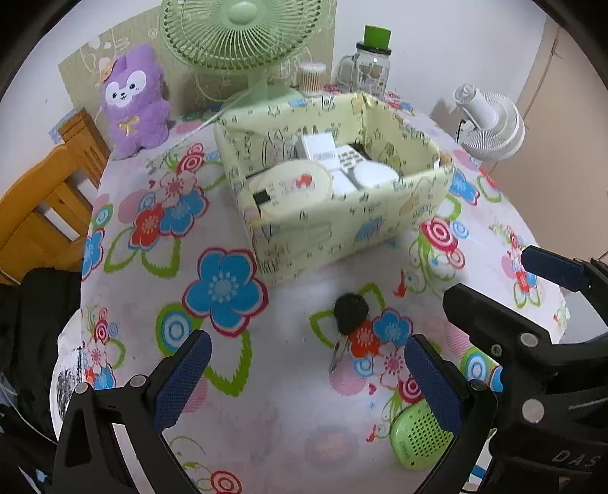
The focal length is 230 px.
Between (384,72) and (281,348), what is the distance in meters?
0.509

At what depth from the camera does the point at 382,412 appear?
17.0 cm

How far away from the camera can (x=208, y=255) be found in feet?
0.764

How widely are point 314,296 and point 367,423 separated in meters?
0.130

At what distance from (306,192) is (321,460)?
0.240 m

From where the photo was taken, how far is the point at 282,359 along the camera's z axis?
0.191m

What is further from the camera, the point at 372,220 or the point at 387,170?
the point at 387,170

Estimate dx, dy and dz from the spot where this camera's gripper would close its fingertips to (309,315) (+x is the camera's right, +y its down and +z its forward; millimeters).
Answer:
(3, 11, 79)

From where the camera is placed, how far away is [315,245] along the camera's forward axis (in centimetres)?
17.8

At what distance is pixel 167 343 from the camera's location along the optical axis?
0.624ft

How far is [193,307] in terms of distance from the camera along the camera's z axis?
0.208 meters

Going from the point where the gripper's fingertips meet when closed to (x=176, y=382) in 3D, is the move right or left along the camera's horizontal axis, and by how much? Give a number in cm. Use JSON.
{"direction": "left", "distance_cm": 5.0}

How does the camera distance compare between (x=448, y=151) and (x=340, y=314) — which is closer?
(x=340, y=314)

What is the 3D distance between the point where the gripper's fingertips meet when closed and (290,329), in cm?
7.7

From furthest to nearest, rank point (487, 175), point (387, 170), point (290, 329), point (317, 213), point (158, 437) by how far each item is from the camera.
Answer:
point (487, 175) → point (387, 170) → point (290, 329) → point (317, 213) → point (158, 437)

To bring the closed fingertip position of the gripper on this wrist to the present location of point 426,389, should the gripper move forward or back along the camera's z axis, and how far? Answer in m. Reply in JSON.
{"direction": "back", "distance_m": 0.051}

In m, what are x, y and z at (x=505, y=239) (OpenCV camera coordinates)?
(0.307, -0.039, 0.259)

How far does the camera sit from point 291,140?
0.243 meters

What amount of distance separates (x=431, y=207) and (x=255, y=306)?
20.5 centimetres

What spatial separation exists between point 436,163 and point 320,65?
36.7 centimetres

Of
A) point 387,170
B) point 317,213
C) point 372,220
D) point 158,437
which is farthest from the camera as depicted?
point 387,170

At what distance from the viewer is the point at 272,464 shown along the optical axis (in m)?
0.146

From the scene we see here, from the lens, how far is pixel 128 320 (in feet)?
0.642

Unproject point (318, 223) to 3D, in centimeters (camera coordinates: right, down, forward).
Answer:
(0.8, -2.8, 15.3)

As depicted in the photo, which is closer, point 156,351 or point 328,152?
point 156,351

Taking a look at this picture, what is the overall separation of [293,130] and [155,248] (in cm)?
21.2

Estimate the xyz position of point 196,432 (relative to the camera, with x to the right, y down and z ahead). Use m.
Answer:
(-0.100, 0.152, 0.155)
